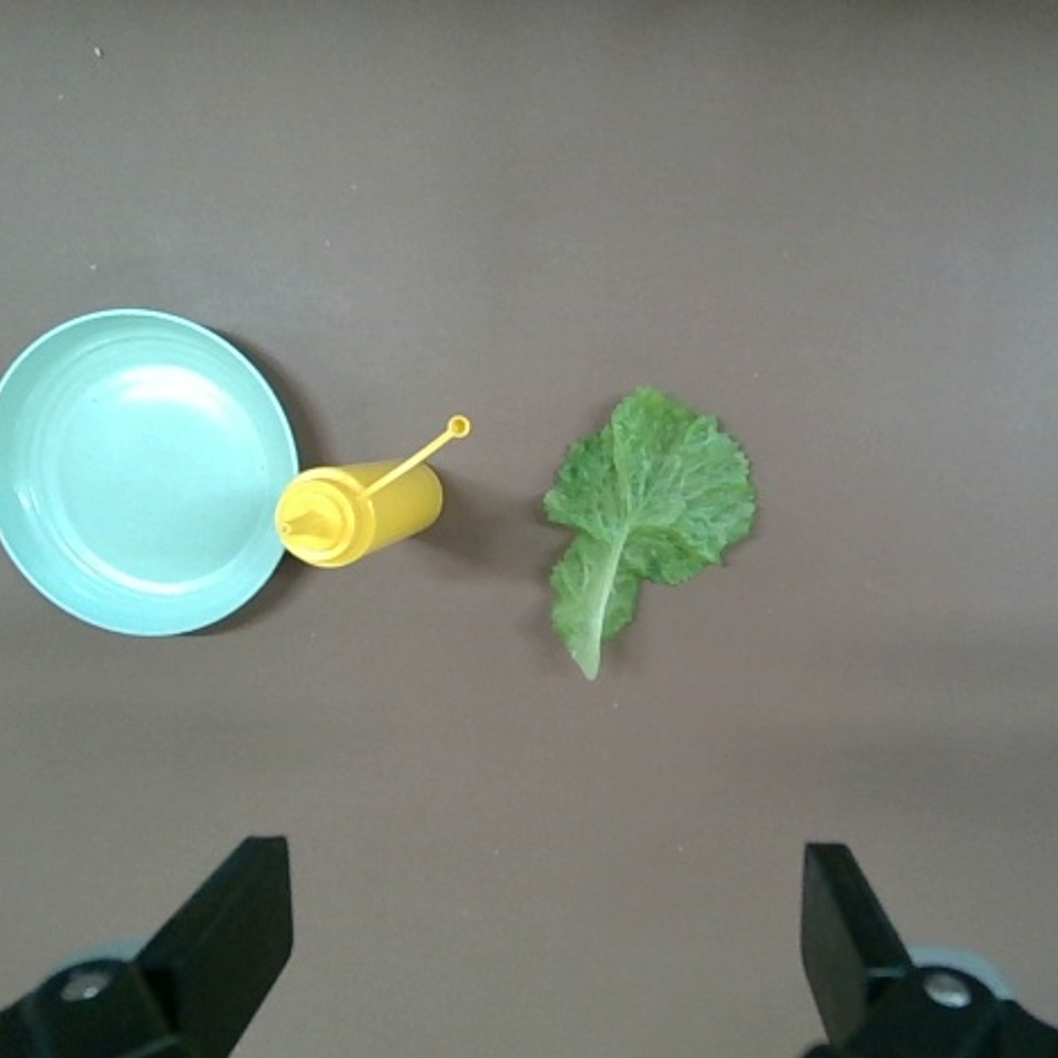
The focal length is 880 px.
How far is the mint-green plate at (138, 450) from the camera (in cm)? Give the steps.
Actual size ≈ 19.7 cm
Edges: (110, 628), (162, 314)
Size in pixels = √((162 - 110)² + (628 - 314)²) = 318 px
Depth = focal length · actual size / size in pixels = 880 · 19.7 / 318 = 54.5 cm
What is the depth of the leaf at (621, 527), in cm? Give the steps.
Actual size ≈ 14.0 cm
Edges: (554, 589), (724, 434)
Size in pixels = √((724 - 554)² + (589 - 434)²) = 230 px
Depth = focal length · actual size / size in pixels = 880 · 14.0 / 230 = 53.6 cm
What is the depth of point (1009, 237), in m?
0.516
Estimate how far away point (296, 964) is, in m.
0.595
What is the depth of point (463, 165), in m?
0.522
